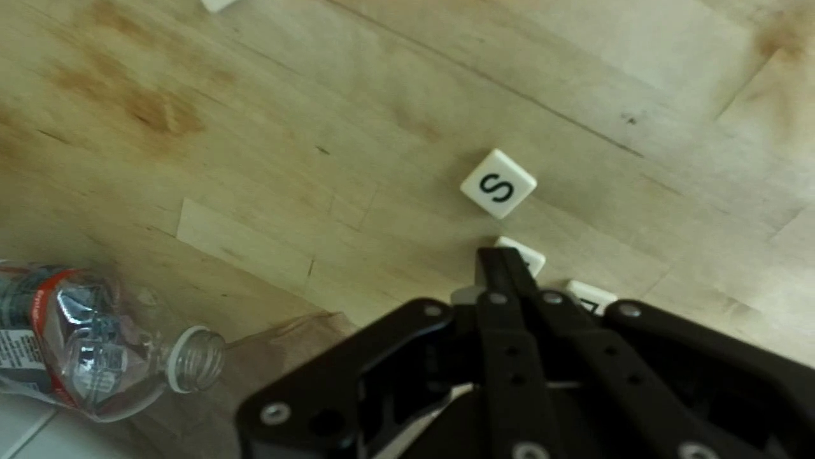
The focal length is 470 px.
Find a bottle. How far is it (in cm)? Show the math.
Pixel: (97, 345)
Endpoints: (87, 415), (119, 279)
Apparent size = √((119 − 87)² + (415 − 279)²) = 140 px
True size ≈ 6.1 cm
Distance = focal length × true size / apparent size = 470 × 6.1 / 140 = 20.5 cm
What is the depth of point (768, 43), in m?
0.12
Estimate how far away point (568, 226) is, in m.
0.16
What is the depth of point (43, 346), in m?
0.18
